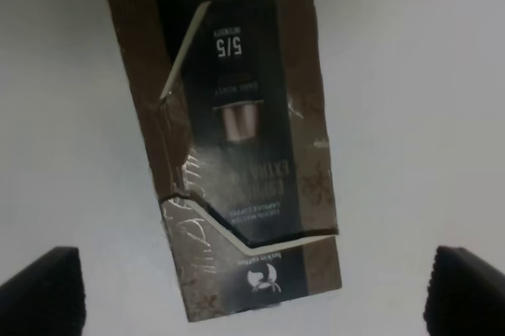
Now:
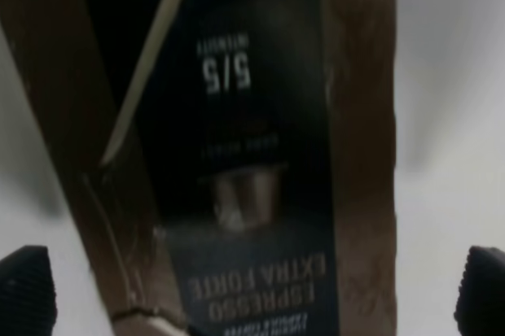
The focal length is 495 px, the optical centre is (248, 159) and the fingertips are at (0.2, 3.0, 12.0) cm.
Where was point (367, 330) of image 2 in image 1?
[318, 216]
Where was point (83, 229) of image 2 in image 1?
[148, 141]
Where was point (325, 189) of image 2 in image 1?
[285, 117]
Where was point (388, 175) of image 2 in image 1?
[321, 110]
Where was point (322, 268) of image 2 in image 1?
[286, 170]
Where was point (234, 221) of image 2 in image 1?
[233, 135]
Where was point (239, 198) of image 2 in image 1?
[236, 120]
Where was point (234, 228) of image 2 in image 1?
[234, 139]
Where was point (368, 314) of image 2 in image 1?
[317, 204]
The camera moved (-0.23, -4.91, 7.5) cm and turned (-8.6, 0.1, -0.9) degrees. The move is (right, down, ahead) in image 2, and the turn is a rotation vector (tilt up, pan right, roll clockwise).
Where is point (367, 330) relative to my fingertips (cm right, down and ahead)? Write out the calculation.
Match in image 1: (318, 216)
Lens distortion: small
With the camera's turn undone = (318, 216) rotated by (8.6, -0.1, 0.9) degrees = (316, 143)
Shift in y = 143 - 330 = -187 px
Pixels from centre = 143 - 159 = -16 px
Depth = (focal length · move down - pixels from centre · move ahead) / shift = (495 · (-4.91) - (-16) · 7.5) / (-187) = (-2430.45 - (-120)) / (-187) = -2310.45 / (-187) = 12.4 cm
Right of the camera = (x - centre x) · depth / focal length = (367 - 248) · 12.4 / 495 = 3.0 cm
Down from the camera = (y - centre y) · depth / focal length = (330 - 159) · 12.4 / 495 = 4.3 cm
From the fingertips = (right, down, depth) - fingertips = (3.0, 4.3, 12.4) - (0.2, 3.0, 12.0) = (2.8, 1.3, 0.4) cm
Would the fingertips close on that exact spot? maybe
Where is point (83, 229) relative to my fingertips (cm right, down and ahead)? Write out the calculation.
Match in image 1: (148, 141)
Lens distortion: small
With the camera's turn undone = (148, 141) rotated by (8.6, -0.1, 0.9) degrees = (146, 64)
Shift in y = 64 - 229 = -165 px
Pixels from centre = 64 - 159 = -95 px
Depth = (focal length · move down - pixels from centre · move ahead) / shift = (495 · (-4.91) - (-95) · 7.5) / (-165) = (-2430.45 - (-712.5)) / (-165) = -1717.95 / (-165) = 10.4 cm
Right of the camera = (x - centre x) · depth / focal length = (83 - 248) · 10.4 / 495 = -3.5 cm
Down from the camera = (y - centre y) · depth / focal length = (229 - 159) · 10.4 / 495 = 1.5 cm
From the fingertips = (right, down, depth) - fingertips = (-3.5, 1.5, 10.4) - (0.2, 3.0, 12.0) = (-3.7, -1.5, -1.6) cm
Would the fingertips close on that exact spot? no
